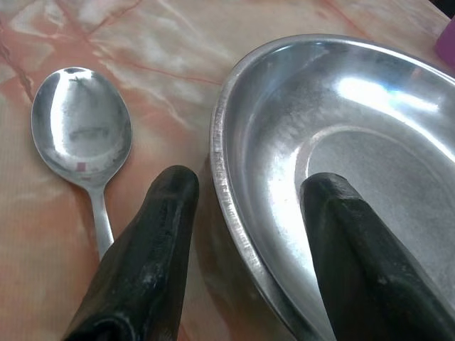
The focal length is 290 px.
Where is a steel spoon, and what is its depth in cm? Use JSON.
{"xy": [82, 139], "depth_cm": 11.4}
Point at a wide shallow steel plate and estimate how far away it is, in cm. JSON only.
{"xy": [334, 163], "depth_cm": 15.5}
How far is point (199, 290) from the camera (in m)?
0.11
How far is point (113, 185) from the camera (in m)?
0.12
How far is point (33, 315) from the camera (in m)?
0.09
